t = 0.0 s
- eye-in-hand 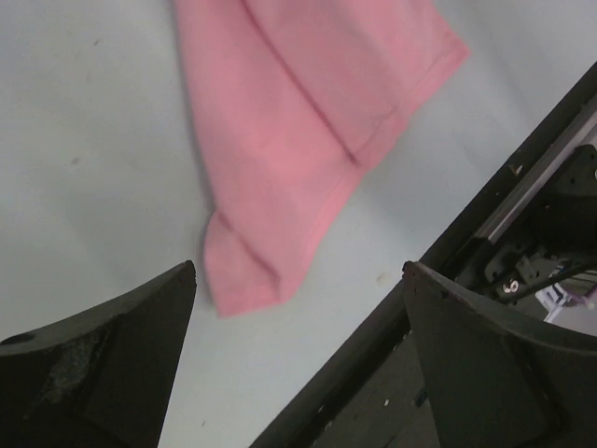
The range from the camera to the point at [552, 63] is 38.5 cm.
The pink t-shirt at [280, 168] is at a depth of 29.3 cm.
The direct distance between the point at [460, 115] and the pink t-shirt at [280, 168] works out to 18.9 cm.
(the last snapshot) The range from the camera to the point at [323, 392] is 31.9 cm.
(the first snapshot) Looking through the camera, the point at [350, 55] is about 30.6 cm away.
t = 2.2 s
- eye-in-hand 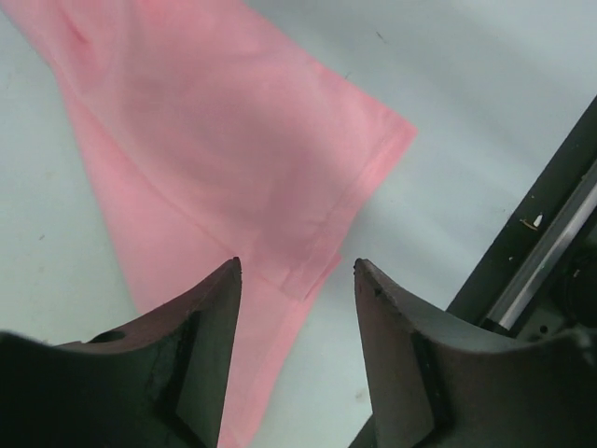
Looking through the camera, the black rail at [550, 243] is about 30.2 cm away.
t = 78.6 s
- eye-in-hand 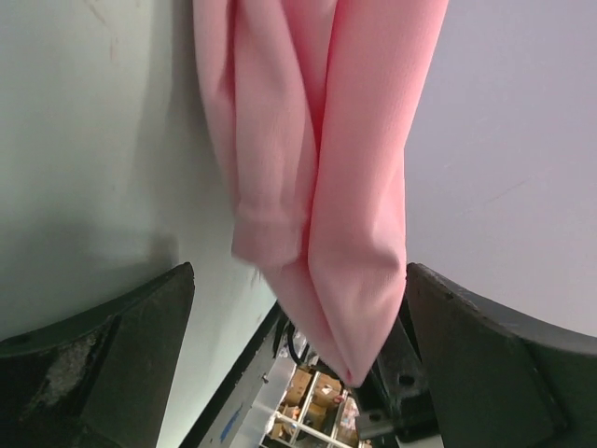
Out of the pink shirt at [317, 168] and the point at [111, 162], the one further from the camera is the pink shirt at [317, 168].
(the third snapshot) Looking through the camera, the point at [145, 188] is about 11.0 cm away.
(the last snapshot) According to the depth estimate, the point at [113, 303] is 9.9 cm from the camera.
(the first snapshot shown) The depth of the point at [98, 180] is 25.3 cm.
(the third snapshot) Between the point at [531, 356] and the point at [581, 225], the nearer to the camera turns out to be the point at [531, 356].
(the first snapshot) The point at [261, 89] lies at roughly 28.5 cm from the camera.
